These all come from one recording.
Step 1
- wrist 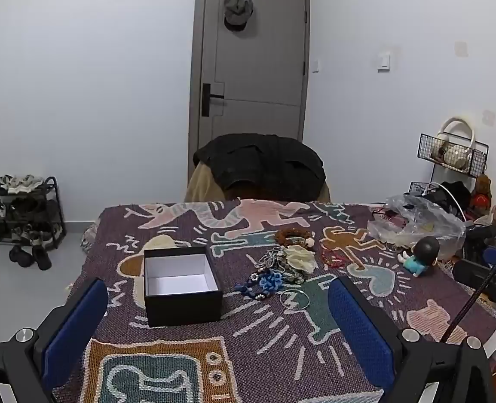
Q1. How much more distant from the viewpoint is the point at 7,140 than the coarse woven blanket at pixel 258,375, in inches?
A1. 42.0

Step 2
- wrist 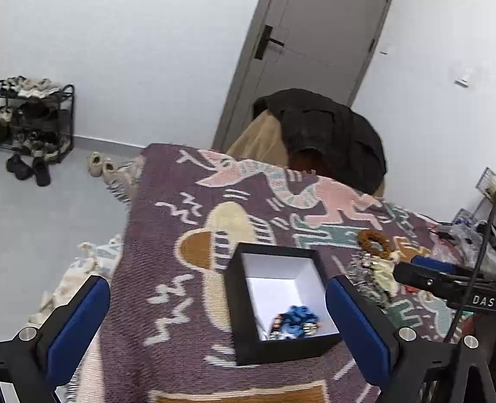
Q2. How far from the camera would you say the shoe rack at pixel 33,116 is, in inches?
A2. 47.6

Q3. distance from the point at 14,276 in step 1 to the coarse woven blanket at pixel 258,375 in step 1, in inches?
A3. 69.9

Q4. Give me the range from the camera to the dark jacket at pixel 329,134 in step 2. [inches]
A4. 29.7

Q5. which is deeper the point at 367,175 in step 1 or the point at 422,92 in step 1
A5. point at 367,175 in step 1

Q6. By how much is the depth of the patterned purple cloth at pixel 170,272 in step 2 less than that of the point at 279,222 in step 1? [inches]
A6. 16.0

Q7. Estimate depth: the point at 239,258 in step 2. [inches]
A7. 10.4

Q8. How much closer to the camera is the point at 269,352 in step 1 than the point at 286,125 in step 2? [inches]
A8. 15.1

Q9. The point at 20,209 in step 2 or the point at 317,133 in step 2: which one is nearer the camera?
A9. point at 317,133 in step 2

